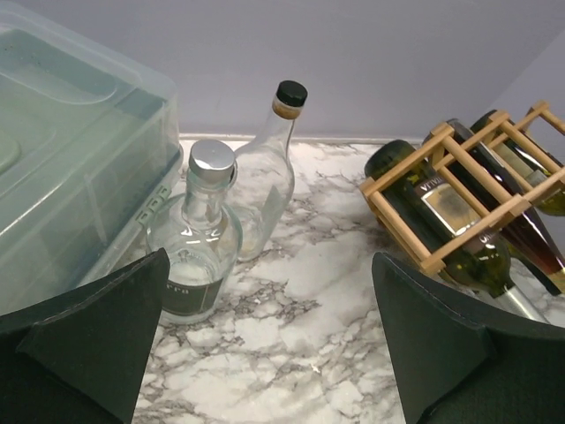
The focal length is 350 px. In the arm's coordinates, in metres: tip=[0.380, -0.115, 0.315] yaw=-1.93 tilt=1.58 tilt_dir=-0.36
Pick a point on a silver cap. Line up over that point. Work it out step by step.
Silver cap: pixel (210, 159)
Where the gripper would land: (190, 406)
Offset right in the image: about -0.033 m, after correcting for the viewing angle (in raw pixels, the point is right of the landing spot)
Offset up in the image: about 0.114 m
Image right, in the arm's axes = (cos(yaw), sin(yaw)) = (cos(-1.93), sin(-1.93)) = (-0.352, -0.936)
Image up, in the arm's axes = (-sin(yaw), cos(yaw)) = (0.936, -0.352)
Move = offset right * image right + offset up * image up = -0.033 * (-0.352, -0.936) + 0.114 * (0.936, -0.352) = (0.118, -0.009) m
New position = tip + move = (0.380, -0.115) + (0.118, -0.009) = (0.498, -0.124) m
Distance to move = sqrt(0.118^2 + (-0.009)^2) = 0.118 m
Lined up to begin with (within 0.02 m)? 0.118 >= 0.02, so no
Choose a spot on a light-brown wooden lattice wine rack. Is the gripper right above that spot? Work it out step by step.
Light-brown wooden lattice wine rack: pixel (513, 205)
Where the gripper would land: (190, 406)
Offset right in the image: about 0.274 m
Offset up in the image: about 0.156 m
Image right, in the arm's axes = (cos(yaw), sin(yaw)) = (cos(-1.93), sin(-1.93)) = (-0.352, -0.936)
Image up, in the arm's axes = (-sin(yaw), cos(yaw)) = (0.936, -0.352)
Move = offset right * image right + offset up * image up = 0.274 * (-0.352, -0.936) + 0.156 * (0.936, -0.352) = (0.050, -0.311) m
New position = tip + move = (0.380, -0.115) + (0.050, -0.311) = (0.430, -0.426) m
Distance to move = sqrt(0.050^2 + (-0.311)^2) = 0.315 m
Lined up (within 0.02 m)? 0.315 >= 0.02, so no
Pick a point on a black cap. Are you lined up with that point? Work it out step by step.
Black cap: pixel (291, 93)
Where the gripper would land: (190, 406)
Offset right in the image: about 0.024 m
Offset up in the image: about 0.206 m
Image right, in the arm's axes = (cos(yaw), sin(yaw)) = (cos(-1.93), sin(-1.93)) = (-0.352, -0.936)
Image up, in the arm's axes = (-sin(yaw), cos(yaw)) = (0.936, -0.352)
Move = offset right * image right + offset up * image up = 0.024 * (-0.352, -0.936) + 0.206 * (0.936, -0.352) = (0.184, -0.095) m
New position = tip + move = (0.380, -0.115) + (0.184, -0.095) = (0.564, -0.210) m
Distance to move = sqrt(0.184^2 + (-0.095)^2) = 0.207 m
Lined up (within 0.02 m)? 0.207 >= 0.02, so no
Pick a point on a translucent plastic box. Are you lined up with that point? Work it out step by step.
Translucent plastic box: pixel (91, 154)
Where the gripper would land: (190, 406)
Offset right in the image: about -0.122 m
Offset up in the image: about 0.125 m
Image right, in the arm's axes = (cos(yaw), sin(yaw)) = (cos(-1.93), sin(-1.93)) = (-0.352, -0.936)
Image up, in the arm's axes = (-sin(yaw), cos(yaw)) = (0.936, -0.352)
Move = offset right * image right + offset up * image up = -0.122 * (-0.352, -0.936) + 0.125 * (0.936, -0.352) = (0.160, 0.070) m
New position = tip + move = (0.380, -0.115) + (0.160, 0.070) = (0.540, -0.045) m
Distance to move = sqrt(0.160^2 + 0.070^2) = 0.175 m
Lined up (within 0.02 m)? 0.175 >= 0.02, so no
